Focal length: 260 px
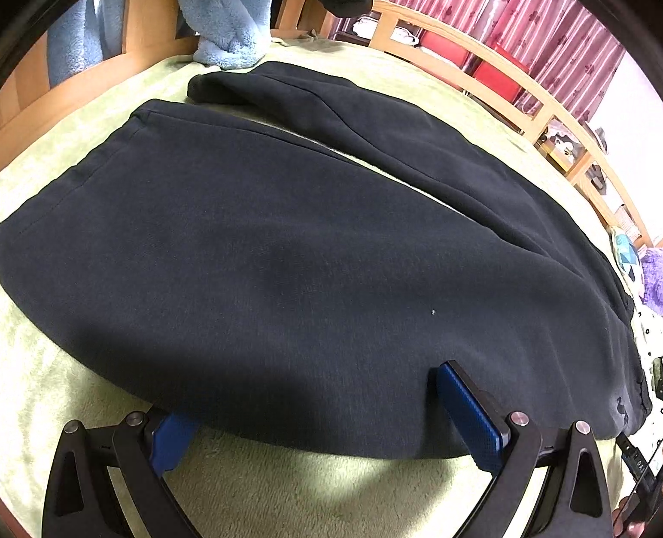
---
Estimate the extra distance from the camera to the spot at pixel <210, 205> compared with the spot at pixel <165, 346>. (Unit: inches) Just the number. 2.0
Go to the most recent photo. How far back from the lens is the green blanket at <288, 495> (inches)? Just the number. 3.0
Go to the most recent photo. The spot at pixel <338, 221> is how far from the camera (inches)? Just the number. 6.1
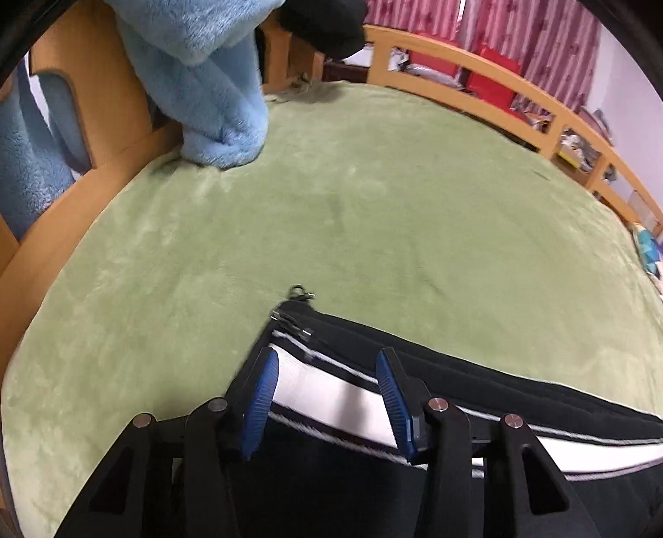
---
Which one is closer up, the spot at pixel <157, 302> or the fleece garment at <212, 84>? spot at pixel <157, 302>
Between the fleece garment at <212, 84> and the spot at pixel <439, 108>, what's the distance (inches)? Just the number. 26.8
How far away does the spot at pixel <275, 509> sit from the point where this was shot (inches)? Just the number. 3.6
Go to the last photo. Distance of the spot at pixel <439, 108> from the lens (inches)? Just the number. 26.1
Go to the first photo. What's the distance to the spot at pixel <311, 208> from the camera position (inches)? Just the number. 6.1
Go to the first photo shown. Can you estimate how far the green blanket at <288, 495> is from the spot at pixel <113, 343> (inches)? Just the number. 3.7
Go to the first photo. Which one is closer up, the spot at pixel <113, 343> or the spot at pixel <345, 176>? spot at pixel <113, 343>
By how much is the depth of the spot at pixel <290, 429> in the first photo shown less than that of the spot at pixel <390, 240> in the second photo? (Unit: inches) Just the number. 6.9
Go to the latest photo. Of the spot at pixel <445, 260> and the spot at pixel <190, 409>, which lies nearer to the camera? spot at pixel <190, 409>
